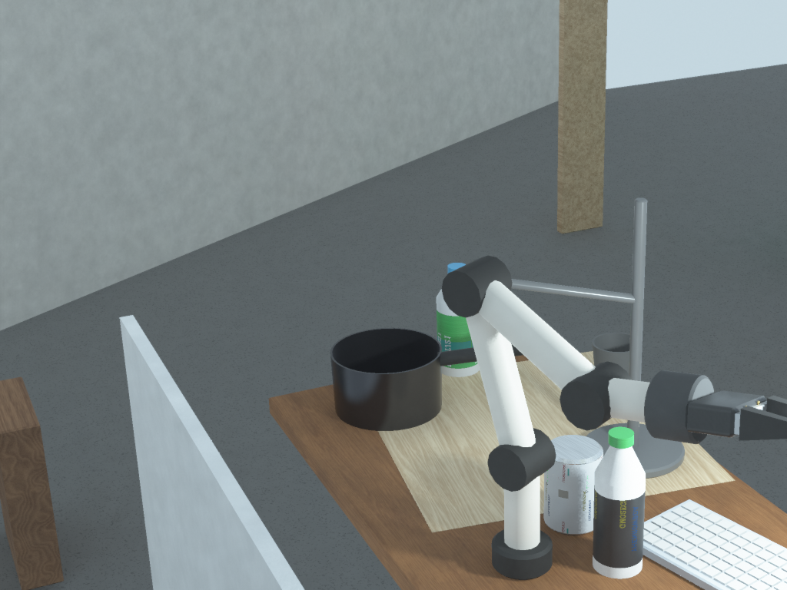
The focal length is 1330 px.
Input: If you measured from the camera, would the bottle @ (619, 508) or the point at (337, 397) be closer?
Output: the bottle @ (619, 508)
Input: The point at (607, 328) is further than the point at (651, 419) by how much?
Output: about 9.2ft
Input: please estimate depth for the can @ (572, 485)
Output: about 5.5ft
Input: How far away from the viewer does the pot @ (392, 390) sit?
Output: about 6.4ft
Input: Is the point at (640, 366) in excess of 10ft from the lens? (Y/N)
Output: N
